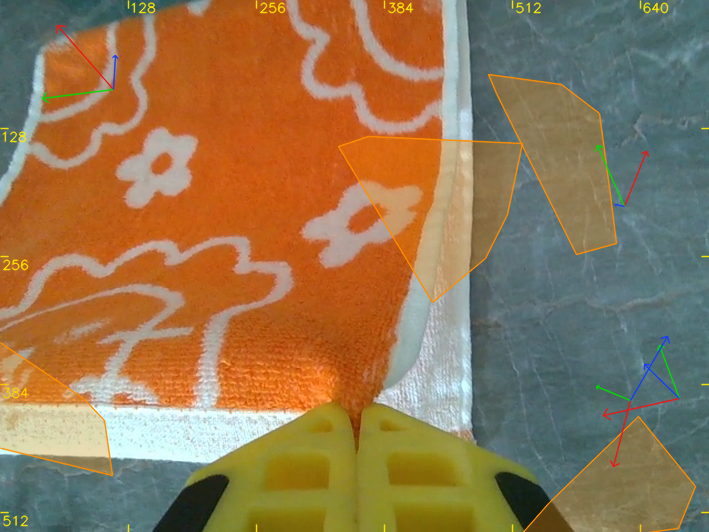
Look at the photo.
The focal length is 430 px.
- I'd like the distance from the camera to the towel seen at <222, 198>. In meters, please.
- 0.210 m
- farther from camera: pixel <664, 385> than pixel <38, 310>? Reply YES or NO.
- NO
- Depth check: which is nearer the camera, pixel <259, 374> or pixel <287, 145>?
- pixel <259, 374>
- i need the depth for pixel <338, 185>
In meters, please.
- 0.191 m
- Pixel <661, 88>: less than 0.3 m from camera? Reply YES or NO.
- YES
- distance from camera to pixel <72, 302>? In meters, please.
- 0.185 m
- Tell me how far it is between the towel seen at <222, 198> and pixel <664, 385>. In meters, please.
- 0.202 m
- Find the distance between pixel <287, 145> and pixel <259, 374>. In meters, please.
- 0.136 m
